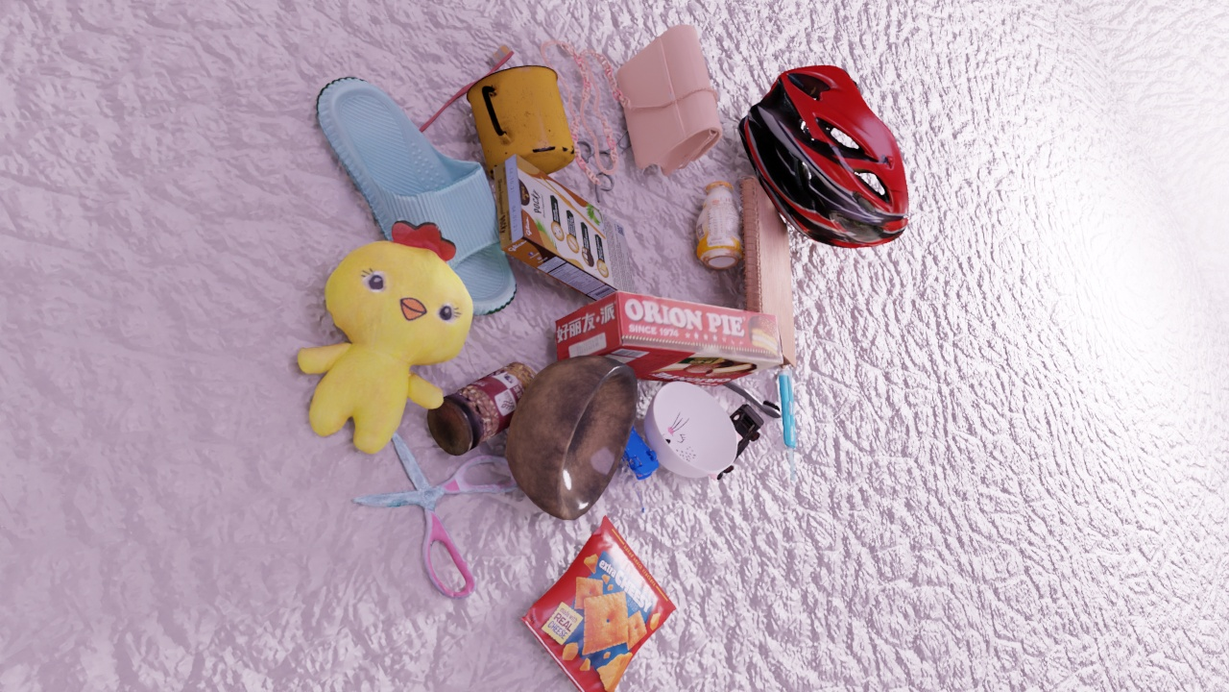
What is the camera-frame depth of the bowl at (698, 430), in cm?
99.5
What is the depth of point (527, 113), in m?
0.887
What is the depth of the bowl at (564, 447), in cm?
86.0
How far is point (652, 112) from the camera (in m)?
0.984
